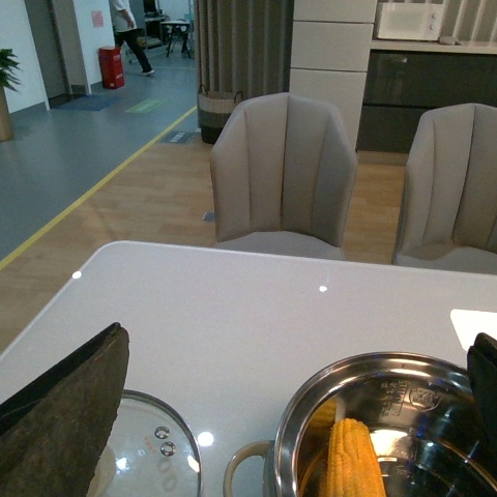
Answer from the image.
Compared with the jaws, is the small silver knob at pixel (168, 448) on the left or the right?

left

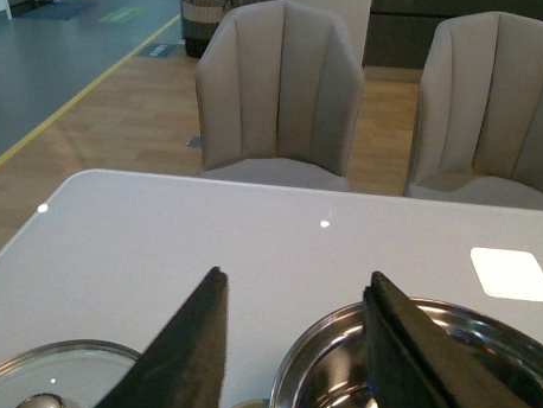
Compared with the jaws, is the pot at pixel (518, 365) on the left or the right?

right

